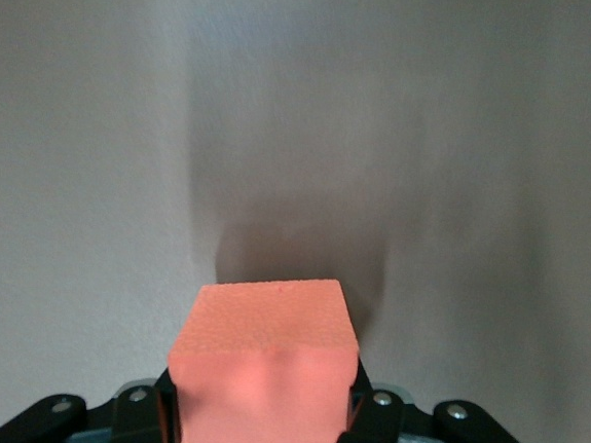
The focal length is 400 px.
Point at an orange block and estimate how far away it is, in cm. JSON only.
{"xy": [263, 357], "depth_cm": 12.0}
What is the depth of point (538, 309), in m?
0.188
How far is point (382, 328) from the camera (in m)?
0.189
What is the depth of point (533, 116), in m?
0.170
